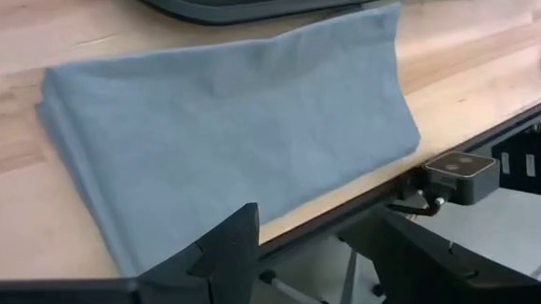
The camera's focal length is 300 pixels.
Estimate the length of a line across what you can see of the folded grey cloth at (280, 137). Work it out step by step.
True span: about 26.8 cm
Endpoints: (72, 175), (409, 114)
Span in the image = sqrt((409 - 72)^2 + (175 - 114)^2) = 342 px
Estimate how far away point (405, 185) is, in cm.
27.7
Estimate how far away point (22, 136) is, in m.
0.157
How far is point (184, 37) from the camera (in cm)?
18.4
